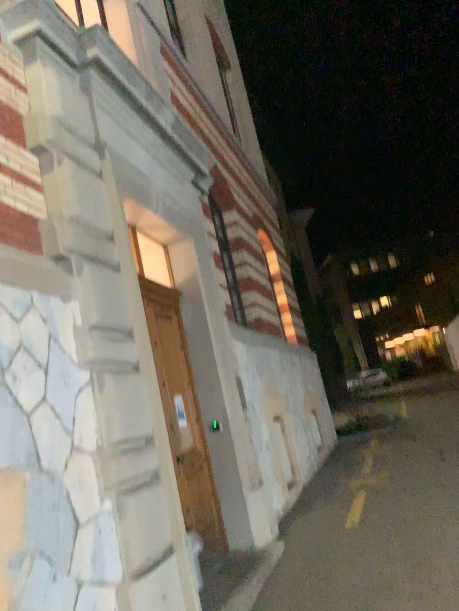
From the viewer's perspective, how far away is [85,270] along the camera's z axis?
373 centimetres

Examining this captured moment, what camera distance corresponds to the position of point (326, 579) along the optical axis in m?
4.36

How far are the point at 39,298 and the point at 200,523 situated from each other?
2.48 m

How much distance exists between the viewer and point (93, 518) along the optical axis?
312cm

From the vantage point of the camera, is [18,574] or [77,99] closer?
[18,574]

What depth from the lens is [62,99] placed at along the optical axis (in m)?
4.06

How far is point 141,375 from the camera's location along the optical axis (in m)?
3.92

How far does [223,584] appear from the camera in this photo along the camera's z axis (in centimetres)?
427

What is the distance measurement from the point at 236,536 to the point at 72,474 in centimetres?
239

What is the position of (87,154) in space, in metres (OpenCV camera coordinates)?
(-1.07, -1.14, 4.14)

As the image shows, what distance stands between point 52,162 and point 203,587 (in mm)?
3346

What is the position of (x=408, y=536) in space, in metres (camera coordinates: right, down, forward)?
(1.59, 2.05, 4.88)

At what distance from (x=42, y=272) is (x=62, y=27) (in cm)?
206

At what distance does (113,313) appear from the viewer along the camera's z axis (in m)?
3.89

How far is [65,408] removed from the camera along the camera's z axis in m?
3.14

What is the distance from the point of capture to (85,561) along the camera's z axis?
2933 millimetres

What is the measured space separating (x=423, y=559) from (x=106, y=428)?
9.21ft

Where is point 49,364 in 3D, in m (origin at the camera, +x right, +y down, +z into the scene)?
(-1.02, 0.34, 3.10)

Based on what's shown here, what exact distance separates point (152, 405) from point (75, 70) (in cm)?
265
